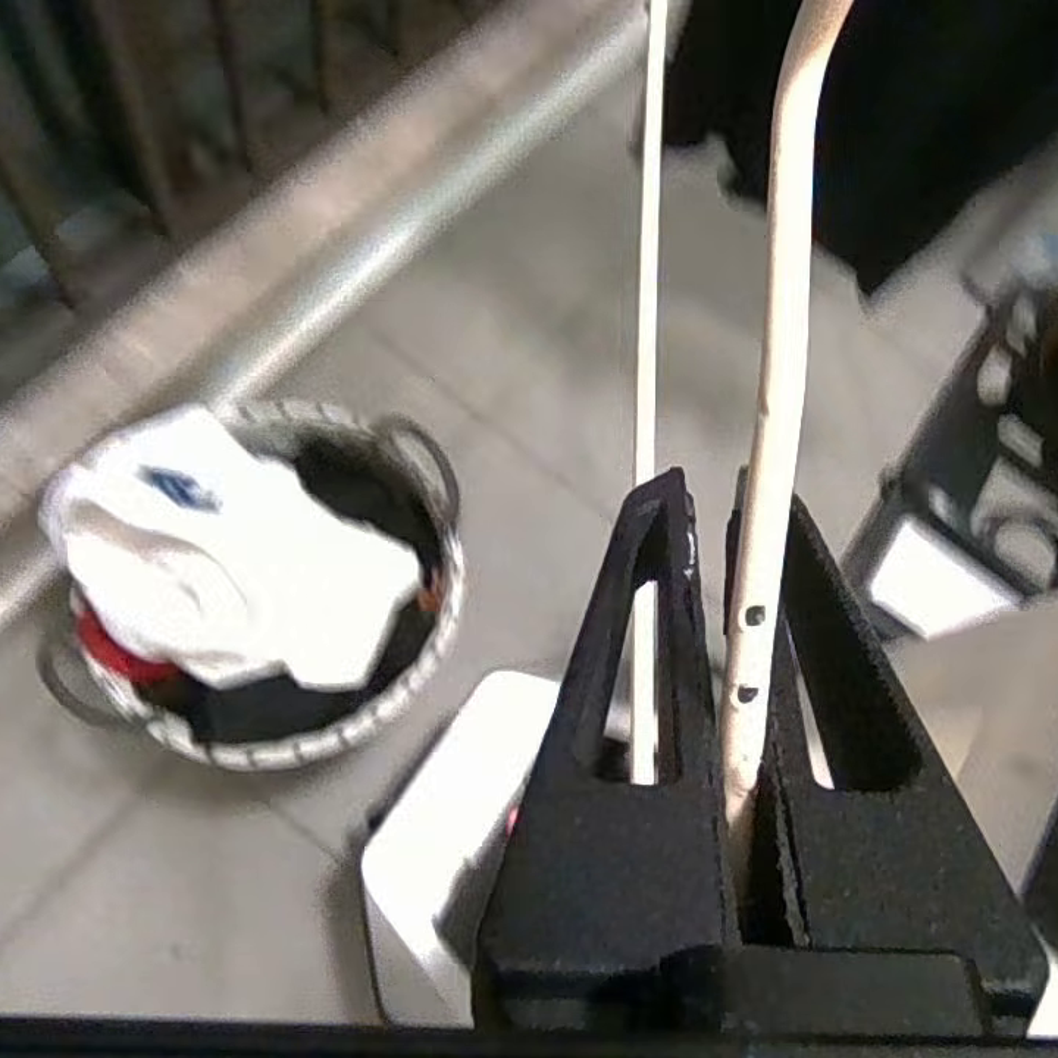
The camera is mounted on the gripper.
Can you measure the red cloth @ <109, 656> to the white garment @ <241, 573>?
[a] 11.0 centimeters
[b] 16.4 centimeters
=> b
The white garment @ <241, 573> less wide than 50 centimeters?
[a] No
[b] Yes
=> b
How long does the white garment @ <241, 573> measure from end to end?
[a] 31.4 centimeters
[b] 16.8 centimeters
=> a
distance camera the laundry basket @ <300, 750>
[a] 128.4 centimeters
[b] 62.9 centimeters
[c] 89.9 centimeters
=> c
What's the range from the camera to the white garment @ <241, 573>?
[a] 38.6 centimeters
[b] 56.7 centimeters
[c] 26.3 centimeters
[d] 83.2 centimeters
=> d
Could you estimate how far the red cloth @ <109, 656> is from the camera?
[a] 187.6 centimeters
[b] 403.3 centimeters
[c] 87.2 centimeters
=> c
